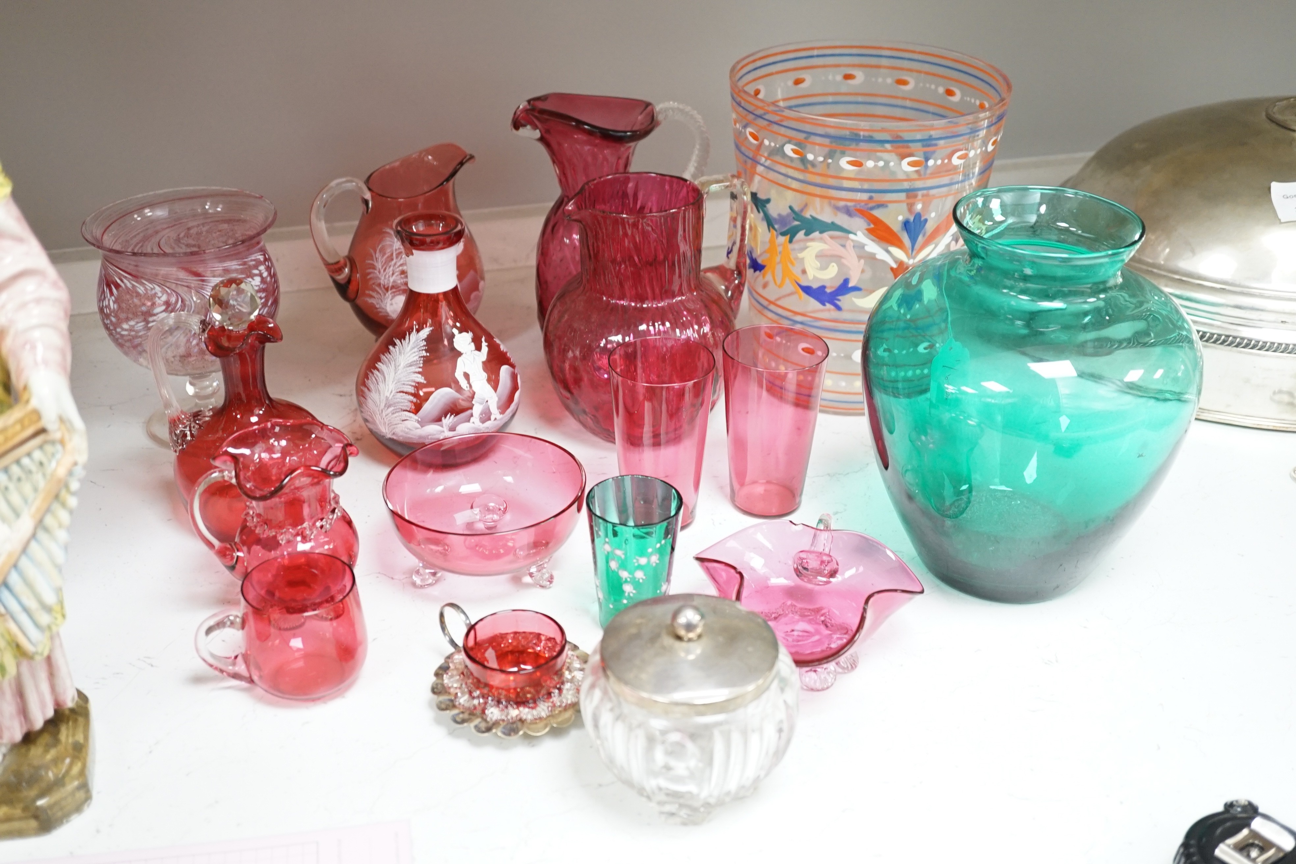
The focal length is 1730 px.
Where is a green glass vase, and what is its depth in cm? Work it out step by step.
Pixel: (1027, 392)
Opposite edges: (992, 599), (1062, 191)
Size in pixels = sqrt((1062 - 992)**2 + (599 - 191)**2) = 414 px
True size ~ 24.1 cm
Depth = focal length * true size / size in pixels = 1730 * 24.1 / 414 = 100.7 cm
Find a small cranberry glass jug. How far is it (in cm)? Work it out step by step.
Pixel: (640, 283)
Opposite edges: (563, 404), (703, 179)
Size in pixels = sqrt((703 - 563)**2 + (404 - 179)**2) = 265 px
True size ~ 17.8 cm
Depth = focal length * true size / size in pixels = 1730 * 17.8 / 265 = 116.2 cm
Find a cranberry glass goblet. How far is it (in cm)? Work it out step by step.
Pixel: (178, 272)
Opposite edges: (149, 435), (201, 187)
Size in pixels = sqrt((201 - 149)**2 + (435 - 187)**2) = 253 px
True size ~ 17.2 cm
Depth = focal length * true size / size in pixels = 1730 * 17.2 / 253 = 117.6 cm
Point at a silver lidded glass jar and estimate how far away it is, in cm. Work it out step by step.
Pixel: (689, 701)
Opposite edges: (666, 595), (713, 807)
Size in pixels = sqrt((713 - 666)**2 + (807 - 595)**2) = 217 px
True size ~ 11.2 cm
Depth = focal length * true size / size in pixels = 1730 * 11.2 / 217 = 89.3 cm
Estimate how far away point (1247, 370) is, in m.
1.204
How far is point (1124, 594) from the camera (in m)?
1.070
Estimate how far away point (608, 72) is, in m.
1.353
